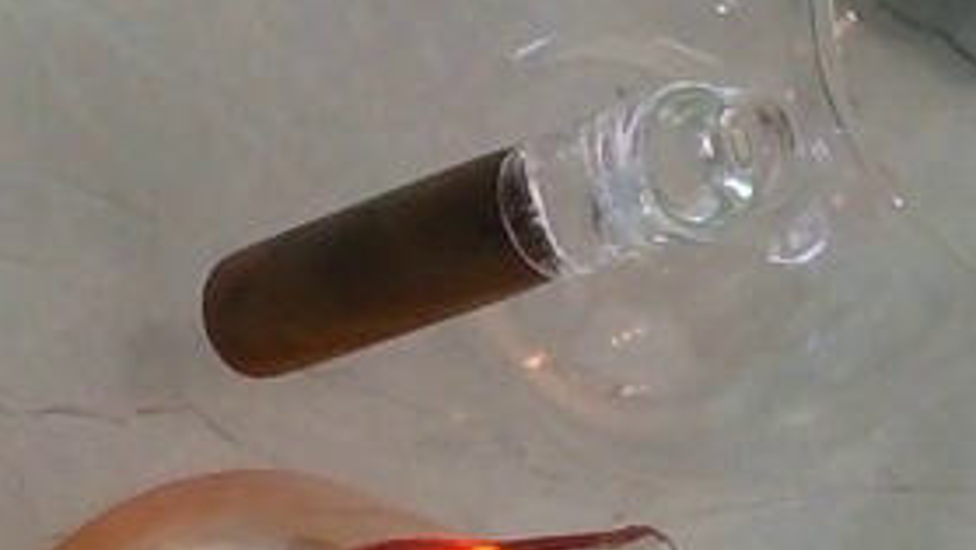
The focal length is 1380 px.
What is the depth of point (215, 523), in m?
0.249
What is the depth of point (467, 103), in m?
0.291
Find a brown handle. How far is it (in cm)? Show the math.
Position in the image: (411, 257)
Opposite edges: (347, 210), (395, 338)
Apparent size = √((395 - 347)² + (338 - 210)²) = 137 px
Real size ≈ 2.0 cm
Depth = focal length · real size / apparent size = 1380 · 2.0 / 137 = 20.1 cm
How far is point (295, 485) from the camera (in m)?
0.255
